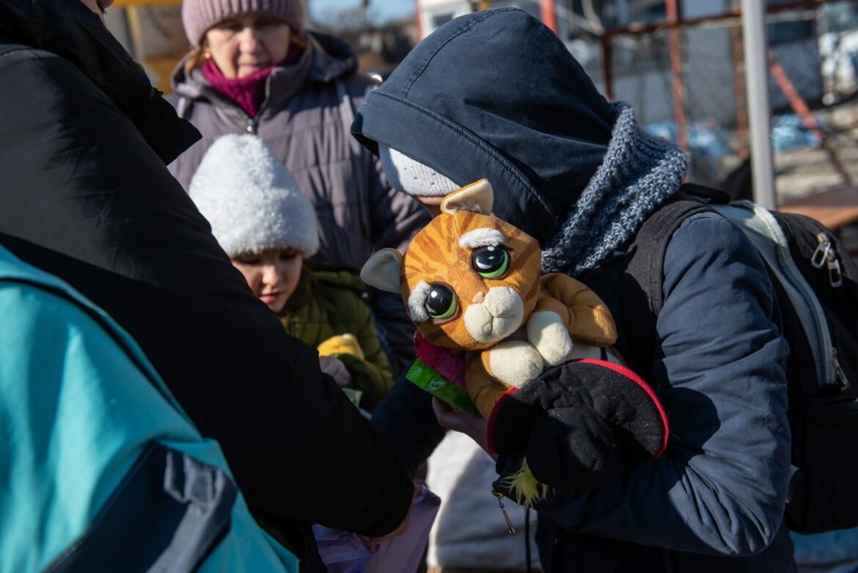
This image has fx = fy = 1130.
- the gray puffy coat located at column 317, row 158 / the white fur pom hat located at column 251, row 199 distance (m): 0.21
- the gray puffy coat depth value (m): 1.80
- farther object (the orange cat plush toy | the white fur pom hat): white fur pom hat
- distance from camera to the magenta scarf located at column 246, row 84 (m): 1.80
- direct distance the magenta scarf located at column 246, row 84–the orange cat plush toy located at column 523, row 341 (m): 0.86
- distance to the gray knit scarf located at column 616, row 196 minus distance to point column 65, row 335 (m): 0.32
